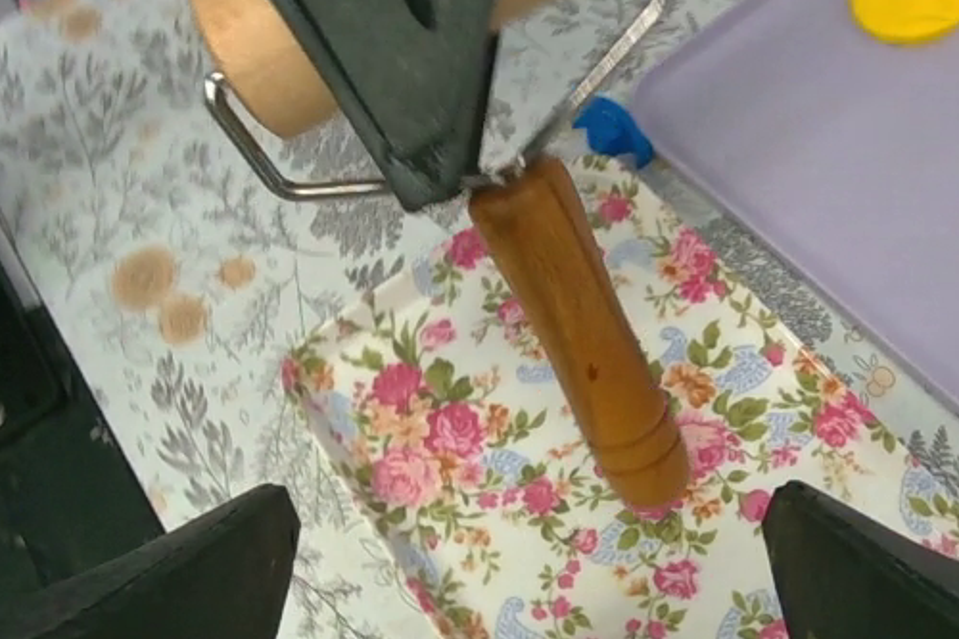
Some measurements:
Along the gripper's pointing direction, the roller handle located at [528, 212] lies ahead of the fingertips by 86 millimetres.
